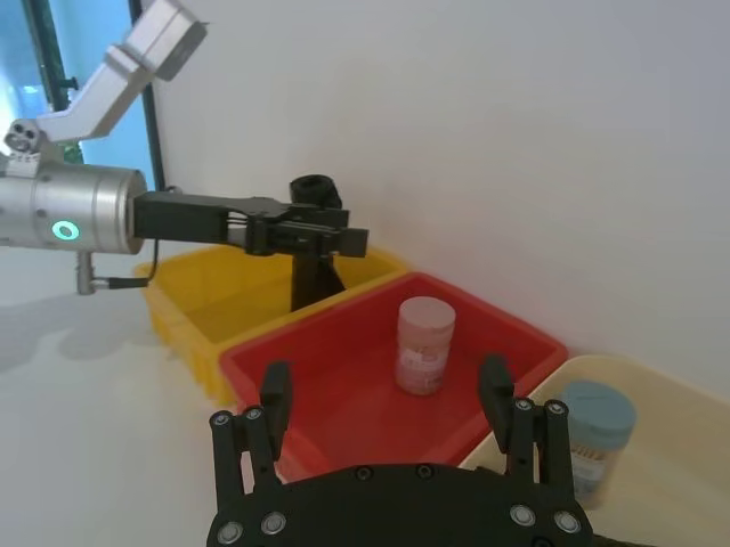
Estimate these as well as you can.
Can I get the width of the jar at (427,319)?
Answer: Something like 4.4 cm.
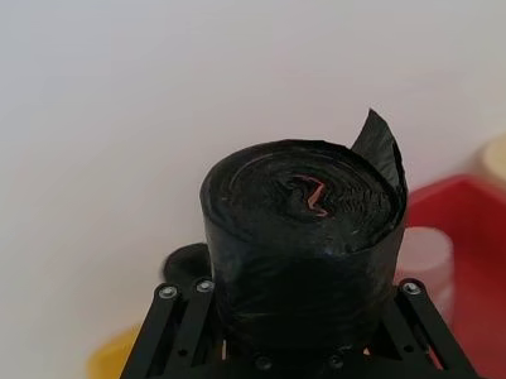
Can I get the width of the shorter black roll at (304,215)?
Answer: Something like 4.8 cm.
